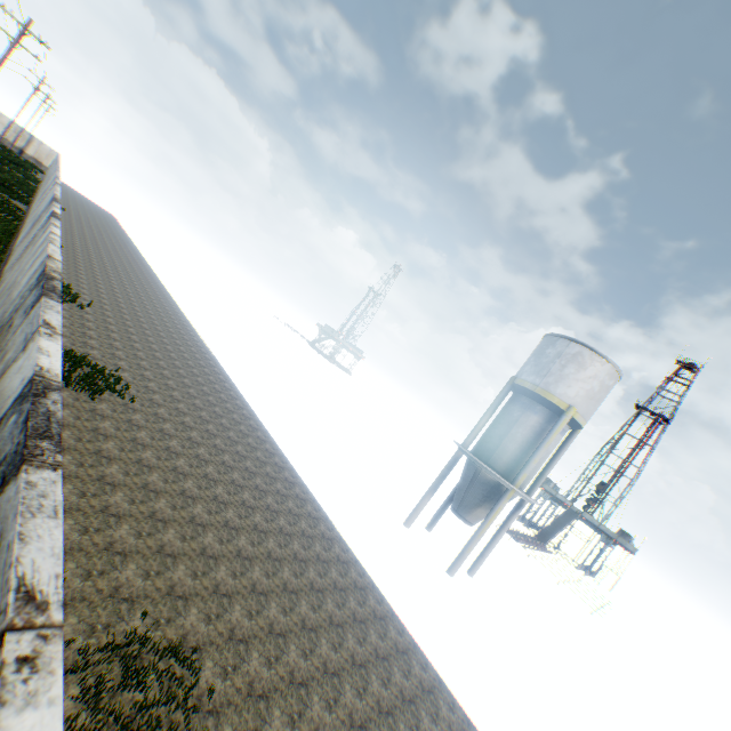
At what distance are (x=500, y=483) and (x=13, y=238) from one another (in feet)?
89.0

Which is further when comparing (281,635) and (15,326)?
(281,635)

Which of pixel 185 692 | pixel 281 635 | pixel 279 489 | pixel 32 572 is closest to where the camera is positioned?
pixel 32 572

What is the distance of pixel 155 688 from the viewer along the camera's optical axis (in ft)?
17.5

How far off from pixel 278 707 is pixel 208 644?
1.59 meters

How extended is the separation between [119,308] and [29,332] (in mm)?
18735

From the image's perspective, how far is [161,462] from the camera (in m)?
10.3

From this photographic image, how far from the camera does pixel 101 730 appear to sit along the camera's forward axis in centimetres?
456

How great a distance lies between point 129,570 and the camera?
6.73 metres

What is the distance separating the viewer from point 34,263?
24.6 feet

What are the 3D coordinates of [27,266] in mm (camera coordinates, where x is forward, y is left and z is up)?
(8062, 7445, 2179)

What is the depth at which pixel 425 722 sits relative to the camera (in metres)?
8.14

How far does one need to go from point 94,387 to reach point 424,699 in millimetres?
12273

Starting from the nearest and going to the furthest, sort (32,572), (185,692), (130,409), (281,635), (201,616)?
(32,572) → (185,692) → (201,616) → (281,635) → (130,409)

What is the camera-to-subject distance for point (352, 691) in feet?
24.9

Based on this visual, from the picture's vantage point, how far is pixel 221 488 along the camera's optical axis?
11.1 metres

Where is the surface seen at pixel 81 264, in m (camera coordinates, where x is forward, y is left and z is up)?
(23.33, 18.12, 6.45)

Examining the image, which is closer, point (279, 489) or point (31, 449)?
point (31, 449)

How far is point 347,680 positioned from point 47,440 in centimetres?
822

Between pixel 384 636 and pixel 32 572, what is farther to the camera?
pixel 384 636

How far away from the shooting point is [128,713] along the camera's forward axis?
4883 mm

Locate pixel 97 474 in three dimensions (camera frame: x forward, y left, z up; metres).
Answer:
(8.30, 6.09, -2.48)

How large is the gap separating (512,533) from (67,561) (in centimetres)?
4060
